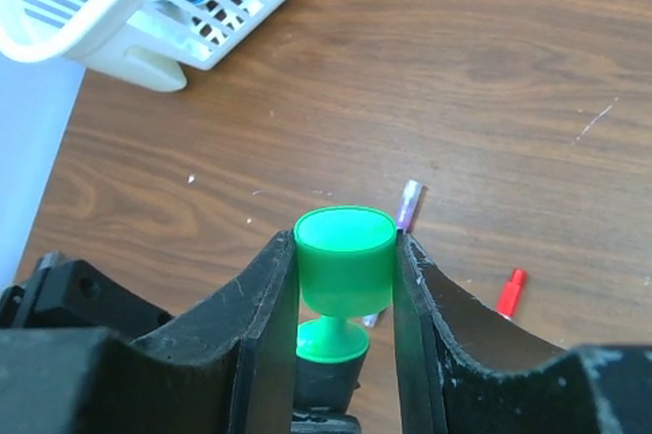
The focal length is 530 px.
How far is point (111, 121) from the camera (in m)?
0.61
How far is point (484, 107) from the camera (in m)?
0.42
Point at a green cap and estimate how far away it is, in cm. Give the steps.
Pixel: (345, 244)
Edge pixels: (344, 207), (344, 317)
Apparent span = 317 - 207 = 110 px
Actual span ≈ 2.9 cm
Distance from the camera = focal length * actual span / apparent span = 530 * 2.9 / 110 = 14.0 cm
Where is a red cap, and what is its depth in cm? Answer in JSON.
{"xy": [510, 295], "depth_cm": 36.9}
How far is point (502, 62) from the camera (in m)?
0.42
